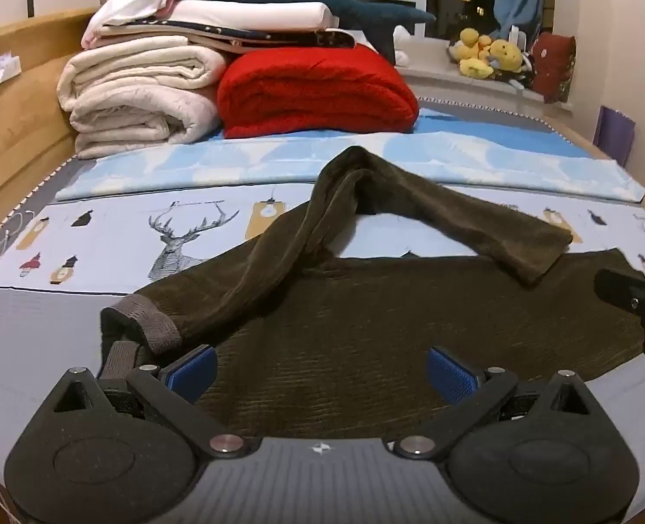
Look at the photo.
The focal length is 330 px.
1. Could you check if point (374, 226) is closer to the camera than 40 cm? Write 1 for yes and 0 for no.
0
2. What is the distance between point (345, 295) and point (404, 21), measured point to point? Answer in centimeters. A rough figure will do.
90
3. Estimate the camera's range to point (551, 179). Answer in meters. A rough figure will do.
0.73
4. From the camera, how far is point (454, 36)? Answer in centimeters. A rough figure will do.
170
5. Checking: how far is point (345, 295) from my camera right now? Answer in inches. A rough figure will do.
17
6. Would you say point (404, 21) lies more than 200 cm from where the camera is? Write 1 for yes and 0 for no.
0
